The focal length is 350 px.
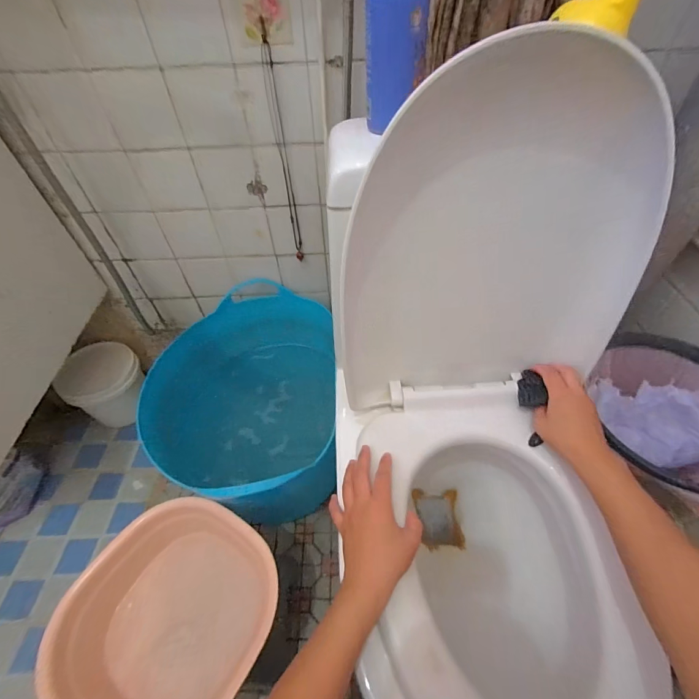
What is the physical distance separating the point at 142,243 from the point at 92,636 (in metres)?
0.688

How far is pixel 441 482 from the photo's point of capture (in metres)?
0.698

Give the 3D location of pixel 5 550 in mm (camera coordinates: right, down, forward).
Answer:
(-782, 458, 803)

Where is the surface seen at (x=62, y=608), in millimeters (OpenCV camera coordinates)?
(-396, 359, 487)

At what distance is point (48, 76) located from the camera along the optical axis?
537mm

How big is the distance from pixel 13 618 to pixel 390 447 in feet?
2.847

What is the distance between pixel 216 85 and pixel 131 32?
120mm

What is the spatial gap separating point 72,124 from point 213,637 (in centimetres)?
85.4

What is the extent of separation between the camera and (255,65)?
52.1cm

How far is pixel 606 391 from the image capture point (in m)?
0.577

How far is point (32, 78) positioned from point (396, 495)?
82.2cm

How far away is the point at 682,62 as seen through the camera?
49.1 cm

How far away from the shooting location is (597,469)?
1.235 feet

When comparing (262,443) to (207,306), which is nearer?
(262,443)

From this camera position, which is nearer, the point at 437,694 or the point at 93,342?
the point at 437,694

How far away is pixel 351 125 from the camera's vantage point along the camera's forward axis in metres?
0.426

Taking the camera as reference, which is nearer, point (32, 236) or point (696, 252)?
point (696, 252)

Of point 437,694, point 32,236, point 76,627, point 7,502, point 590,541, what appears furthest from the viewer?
point 7,502

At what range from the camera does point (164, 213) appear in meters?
0.702

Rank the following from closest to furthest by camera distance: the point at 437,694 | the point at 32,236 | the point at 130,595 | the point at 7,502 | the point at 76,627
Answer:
the point at 437,694 < the point at 76,627 < the point at 130,595 < the point at 32,236 < the point at 7,502

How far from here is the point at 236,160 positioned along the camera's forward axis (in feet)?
2.039

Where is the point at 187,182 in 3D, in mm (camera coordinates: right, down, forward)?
(-303, -314, 652)

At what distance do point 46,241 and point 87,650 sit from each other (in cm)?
68.4
